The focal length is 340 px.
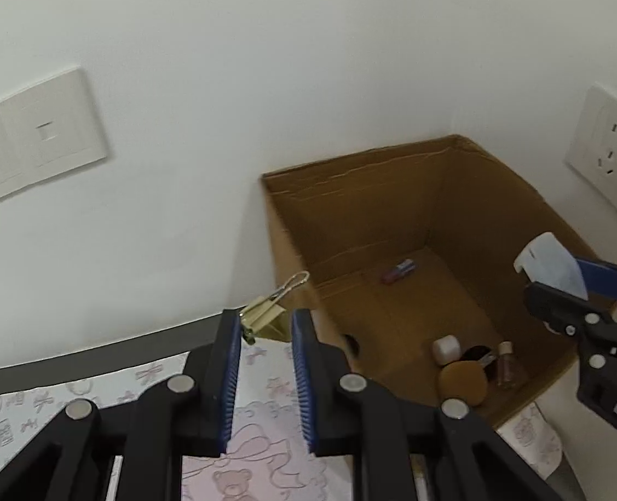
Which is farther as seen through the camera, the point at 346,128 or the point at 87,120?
the point at 346,128

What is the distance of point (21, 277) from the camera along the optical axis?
0.277 meters

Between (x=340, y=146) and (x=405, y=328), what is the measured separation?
0.824 feet

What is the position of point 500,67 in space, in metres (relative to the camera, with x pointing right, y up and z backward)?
(0.247, 0.218, -0.324)

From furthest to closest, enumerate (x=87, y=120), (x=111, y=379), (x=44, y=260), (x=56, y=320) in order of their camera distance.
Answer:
(x=111, y=379), (x=56, y=320), (x=44, y=260), (x=87, y=120)

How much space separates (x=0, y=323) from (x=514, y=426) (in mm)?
695

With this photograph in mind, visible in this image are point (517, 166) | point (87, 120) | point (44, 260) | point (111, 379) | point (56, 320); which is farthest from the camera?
point (517, 166)

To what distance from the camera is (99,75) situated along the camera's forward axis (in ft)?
0.633

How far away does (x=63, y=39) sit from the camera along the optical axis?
6.25 inches

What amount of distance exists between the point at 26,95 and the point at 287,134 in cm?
23.8

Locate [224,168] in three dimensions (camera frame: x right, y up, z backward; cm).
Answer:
(-7.8, 7.7, -30.4)

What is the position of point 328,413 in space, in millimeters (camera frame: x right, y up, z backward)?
(6, -40, -76)

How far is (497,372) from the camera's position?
1.216 feet

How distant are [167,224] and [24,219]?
153mm

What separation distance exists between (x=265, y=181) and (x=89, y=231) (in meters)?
0.185

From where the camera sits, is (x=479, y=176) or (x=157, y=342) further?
(x=157, y=342)

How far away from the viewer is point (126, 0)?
0.163 meters

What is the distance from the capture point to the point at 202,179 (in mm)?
302

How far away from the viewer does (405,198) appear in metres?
0.425

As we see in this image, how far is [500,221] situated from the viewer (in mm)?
364

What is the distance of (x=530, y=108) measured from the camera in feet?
1.312

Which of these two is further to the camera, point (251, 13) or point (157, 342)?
point (157, 342)

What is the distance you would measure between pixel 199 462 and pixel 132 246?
0.261 m
